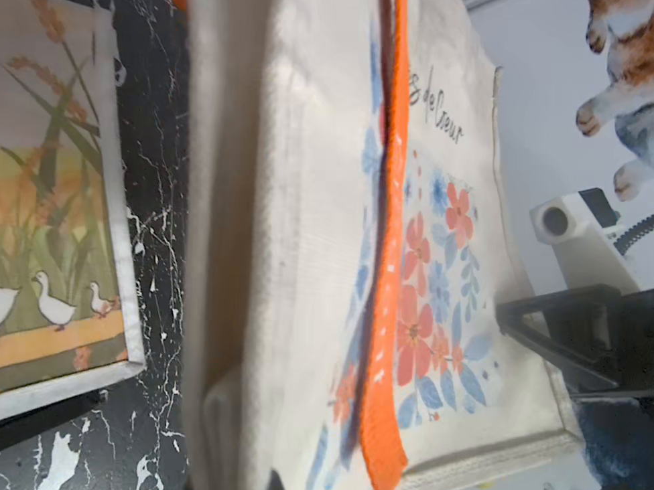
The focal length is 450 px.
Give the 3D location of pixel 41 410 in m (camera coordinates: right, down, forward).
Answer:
(-0.183, 0.100, 0.260)

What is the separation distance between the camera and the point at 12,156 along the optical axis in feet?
0.832

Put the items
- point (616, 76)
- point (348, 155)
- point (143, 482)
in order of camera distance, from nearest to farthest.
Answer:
point (348, 155), point (143, 482), point (616, 76)

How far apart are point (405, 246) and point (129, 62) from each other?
0.274 metres

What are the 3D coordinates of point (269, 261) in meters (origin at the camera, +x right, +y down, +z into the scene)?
(-0.011, 0.003, 0.082)

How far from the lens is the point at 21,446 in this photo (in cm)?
25.6

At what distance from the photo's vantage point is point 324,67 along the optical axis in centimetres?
10.2

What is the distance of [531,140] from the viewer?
2.552ft

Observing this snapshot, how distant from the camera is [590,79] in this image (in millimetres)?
738

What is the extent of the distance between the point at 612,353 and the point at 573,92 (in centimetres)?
53.0

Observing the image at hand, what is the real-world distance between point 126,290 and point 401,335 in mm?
201

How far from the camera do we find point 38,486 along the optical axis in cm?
26.2

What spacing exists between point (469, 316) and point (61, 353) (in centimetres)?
25.5

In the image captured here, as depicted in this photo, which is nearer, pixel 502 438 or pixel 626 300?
pixel 502 438

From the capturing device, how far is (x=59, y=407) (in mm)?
269

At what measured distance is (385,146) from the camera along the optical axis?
0.167 m

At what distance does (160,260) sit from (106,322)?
0.081 metres

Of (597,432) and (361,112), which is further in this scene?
(597,432)

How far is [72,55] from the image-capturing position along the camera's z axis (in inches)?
11.69

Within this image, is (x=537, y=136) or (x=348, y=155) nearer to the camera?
(x=348, y=155)

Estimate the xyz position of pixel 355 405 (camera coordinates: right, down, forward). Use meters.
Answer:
(0.008, 0.052, 0.159)

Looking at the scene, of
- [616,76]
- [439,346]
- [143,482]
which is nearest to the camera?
[439,346]
